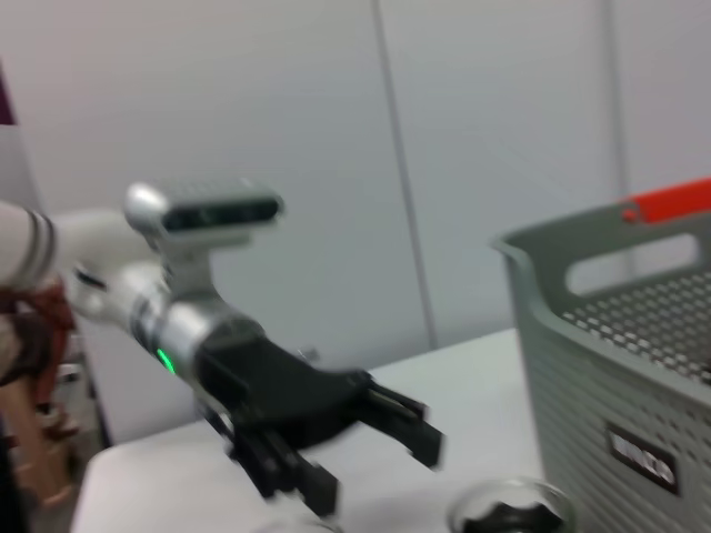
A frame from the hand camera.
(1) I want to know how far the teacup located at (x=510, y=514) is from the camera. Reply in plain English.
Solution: Maybe 44.6 centimetres.
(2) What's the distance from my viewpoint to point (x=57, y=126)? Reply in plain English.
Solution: Point (x=57, y=126) sits about 71.4 centimetres away.
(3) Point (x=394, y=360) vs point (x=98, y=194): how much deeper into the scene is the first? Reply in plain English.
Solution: Something like 12.5 centimetres.
